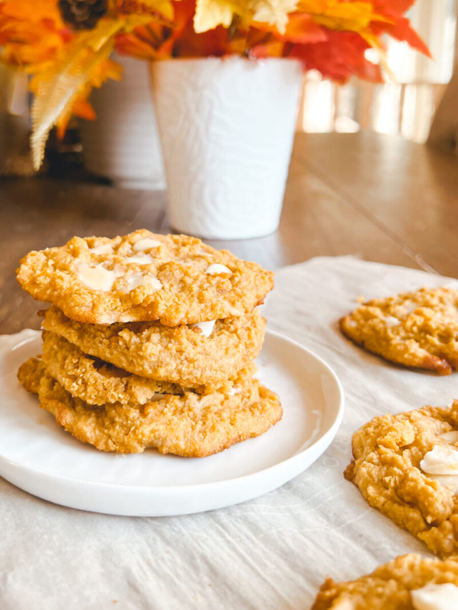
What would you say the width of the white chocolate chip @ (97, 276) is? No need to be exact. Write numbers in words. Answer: one centimetre
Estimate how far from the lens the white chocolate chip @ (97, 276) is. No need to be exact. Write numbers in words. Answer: thirty-four centimetres
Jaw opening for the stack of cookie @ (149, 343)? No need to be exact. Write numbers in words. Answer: eight centimetres
